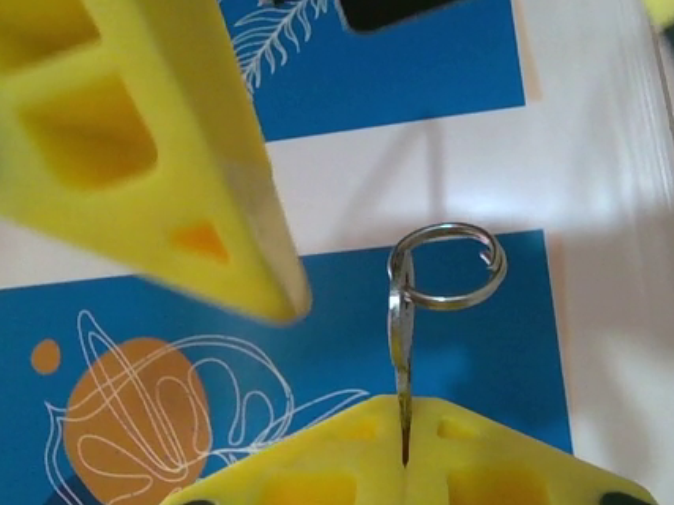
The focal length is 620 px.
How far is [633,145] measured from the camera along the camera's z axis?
0.55 m

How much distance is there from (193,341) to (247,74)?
290 mm

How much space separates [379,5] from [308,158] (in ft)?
1.62

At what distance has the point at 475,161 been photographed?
1.945 feet

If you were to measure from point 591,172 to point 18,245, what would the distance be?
2.006 feet

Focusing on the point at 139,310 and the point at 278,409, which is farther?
the point at 139,310

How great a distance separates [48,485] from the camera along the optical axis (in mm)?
657

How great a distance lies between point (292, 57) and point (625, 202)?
37.7cm

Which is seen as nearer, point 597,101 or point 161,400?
point 597,101

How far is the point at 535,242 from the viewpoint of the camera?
1.848 ft

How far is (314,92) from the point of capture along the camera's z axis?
656mm

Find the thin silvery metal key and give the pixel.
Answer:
(401, 346)

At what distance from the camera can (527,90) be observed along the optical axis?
23.18 inches

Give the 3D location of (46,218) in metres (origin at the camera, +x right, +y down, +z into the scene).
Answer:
(-0.030, -0.004, 0.066)

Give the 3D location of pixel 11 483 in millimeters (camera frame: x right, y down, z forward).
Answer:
(-321, 228, 669)

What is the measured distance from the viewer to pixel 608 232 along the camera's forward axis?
54.4 centimetres

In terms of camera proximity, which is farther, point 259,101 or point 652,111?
point 259,101

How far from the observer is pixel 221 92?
78 millimetres
